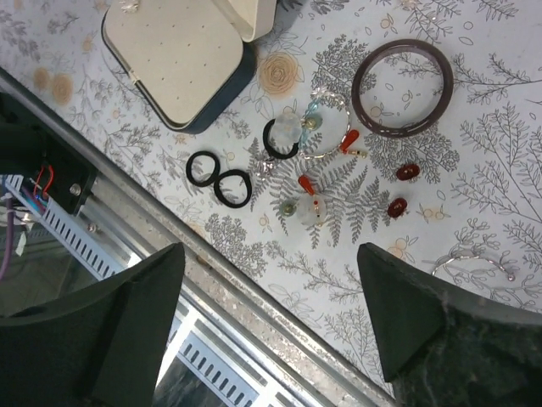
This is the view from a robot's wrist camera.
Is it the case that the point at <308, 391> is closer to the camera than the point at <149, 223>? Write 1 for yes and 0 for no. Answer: 1
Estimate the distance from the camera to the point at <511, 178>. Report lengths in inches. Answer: 9.9 inches
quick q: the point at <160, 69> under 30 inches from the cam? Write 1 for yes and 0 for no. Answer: 1
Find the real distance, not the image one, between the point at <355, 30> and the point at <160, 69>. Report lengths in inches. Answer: 7.2 inches
